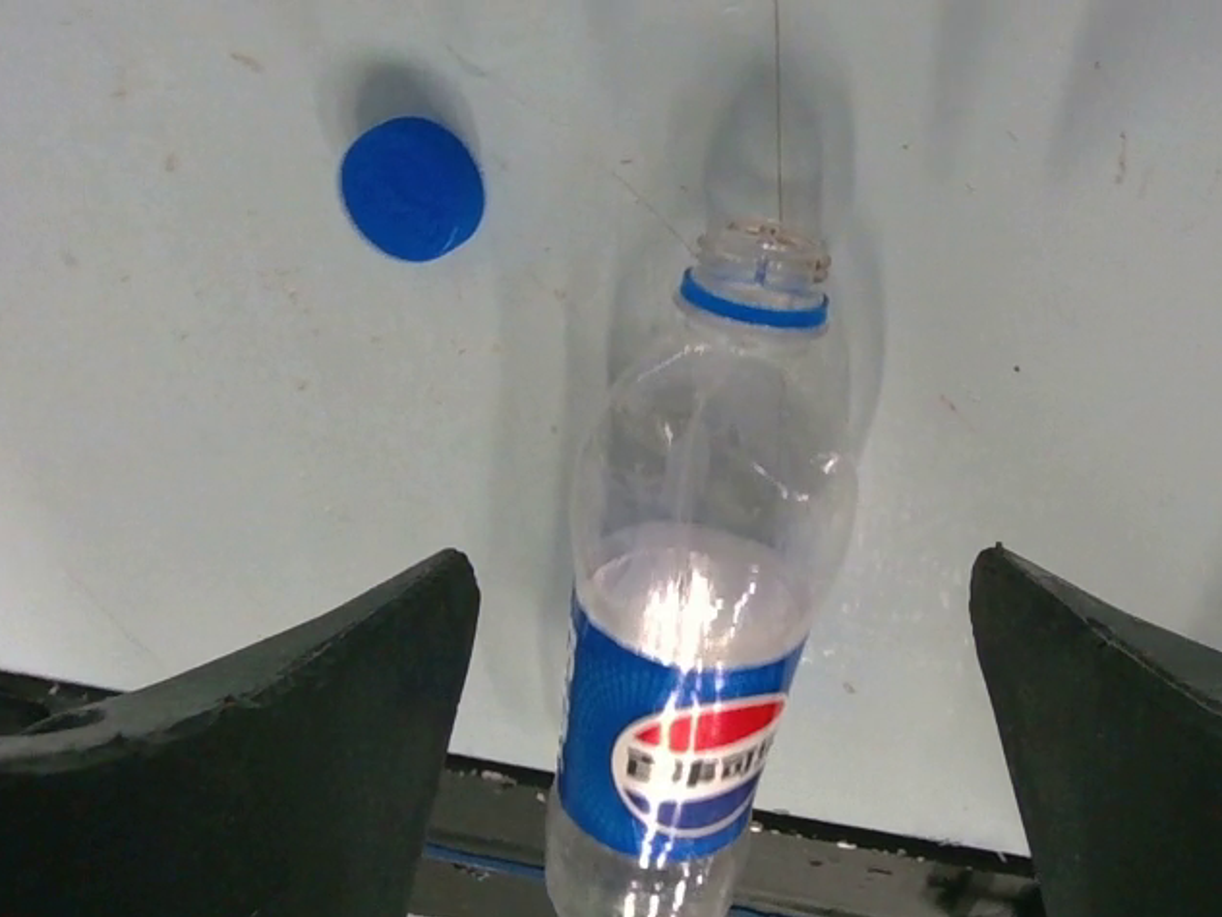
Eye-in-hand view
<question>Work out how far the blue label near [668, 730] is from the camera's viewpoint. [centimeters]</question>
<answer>19.9 centimeters.</answer>
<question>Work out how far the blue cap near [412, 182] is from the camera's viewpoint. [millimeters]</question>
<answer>185 millimeters.</answer>
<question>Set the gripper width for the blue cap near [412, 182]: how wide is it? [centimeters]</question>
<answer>3.1 centimeters.</answer>
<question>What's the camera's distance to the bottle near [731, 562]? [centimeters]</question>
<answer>18.5 centimeters.</answer>
